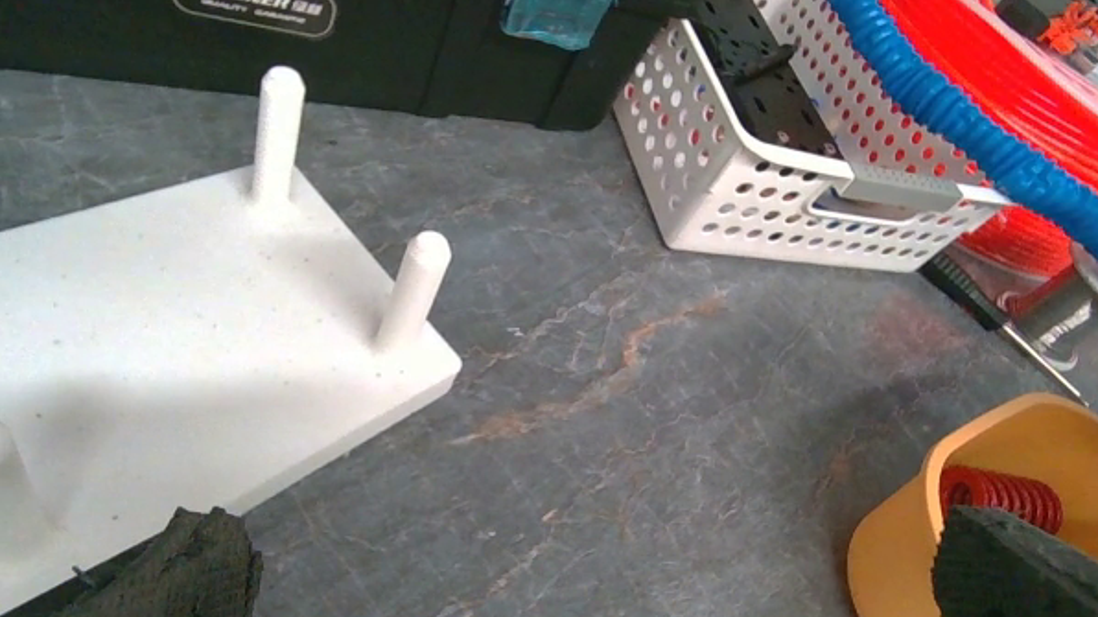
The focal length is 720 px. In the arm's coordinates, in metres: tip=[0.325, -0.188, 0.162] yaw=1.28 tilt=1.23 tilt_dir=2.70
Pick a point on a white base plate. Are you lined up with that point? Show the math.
White base plate: pixel (166, 341)
Where the gripper would land if lowered straight down: below the image
Gap right in the image: about -0.102 m
Gap up in the image: about 0.115 m
Image right, in the arm's axes = (cos(yaw), sin(yaw)) = (cos(1.28), sin(1.28)) = (0.287, 0.958)
Image up, in the arm's axes = (-sin(yaw), cos(yaw)) = (-0.958, 0.287)
Move = gap right * image right + gap up * image up = -0.102 * (0.287, 0.958) + 0.115 * (-0.958, 0.287) = (-0.139, -0.065) m
New position = tip + move = (0.325, -0.188) + (-0.139, -0.065) = (0.186, -0.253) m
Distance to move = sqrt((-0.139)^2 + (-0.065)^2) = 0.153 m
Lined up (within 0.02 m)? 0.153 >= 0.02, so no
